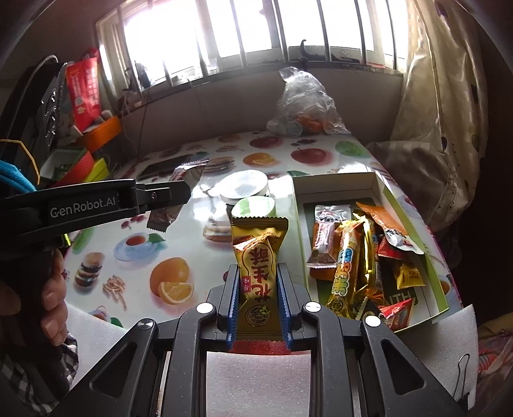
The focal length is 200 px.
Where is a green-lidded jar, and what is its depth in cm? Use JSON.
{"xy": [255, 207], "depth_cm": 22.2}
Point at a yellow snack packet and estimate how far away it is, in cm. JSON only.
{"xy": [258, 257], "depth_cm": 11.3}
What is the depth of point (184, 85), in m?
0.545
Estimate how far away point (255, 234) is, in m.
0.128
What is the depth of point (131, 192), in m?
0.083
